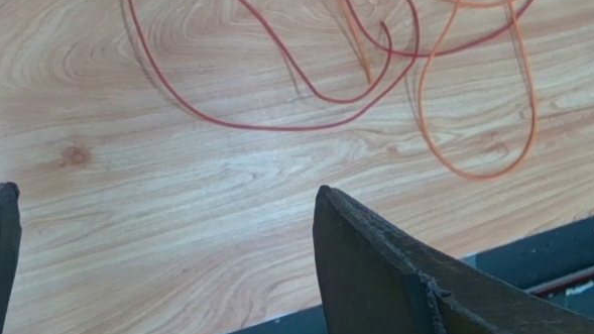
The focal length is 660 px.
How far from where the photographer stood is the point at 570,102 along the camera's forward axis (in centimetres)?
45.7

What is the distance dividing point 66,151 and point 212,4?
0.117 metres

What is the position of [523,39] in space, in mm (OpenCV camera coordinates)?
(140, -82, 444)

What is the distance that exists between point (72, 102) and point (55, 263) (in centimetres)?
8.6

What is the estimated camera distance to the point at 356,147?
0.400m

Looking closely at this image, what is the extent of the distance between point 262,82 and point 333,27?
0.055 metres

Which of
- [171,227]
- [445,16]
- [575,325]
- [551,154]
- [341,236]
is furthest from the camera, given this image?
[551,154]

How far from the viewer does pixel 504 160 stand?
438 mm

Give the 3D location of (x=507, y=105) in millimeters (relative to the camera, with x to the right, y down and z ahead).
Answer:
(128, -40, 439)

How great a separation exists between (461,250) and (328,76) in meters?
0.135

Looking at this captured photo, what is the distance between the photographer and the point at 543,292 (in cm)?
45.0

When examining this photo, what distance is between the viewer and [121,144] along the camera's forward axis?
1.135 ft

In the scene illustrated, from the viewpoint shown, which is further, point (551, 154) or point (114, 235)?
point (551, 154)

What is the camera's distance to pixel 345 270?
0.412 ft

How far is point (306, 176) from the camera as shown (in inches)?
15.25

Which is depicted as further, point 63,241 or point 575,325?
point 63,241

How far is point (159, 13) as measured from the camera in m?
0.354

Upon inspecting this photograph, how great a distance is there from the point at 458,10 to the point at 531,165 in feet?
0.354

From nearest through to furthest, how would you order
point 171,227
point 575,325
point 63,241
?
point 575,325
point 63,241
point 171,227

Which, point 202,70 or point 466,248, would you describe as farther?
point 466,248

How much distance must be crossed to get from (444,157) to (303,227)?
0.329ft

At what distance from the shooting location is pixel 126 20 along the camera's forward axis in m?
0.346

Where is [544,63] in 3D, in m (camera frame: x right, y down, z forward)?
(0.154, -0.067, 0.449)
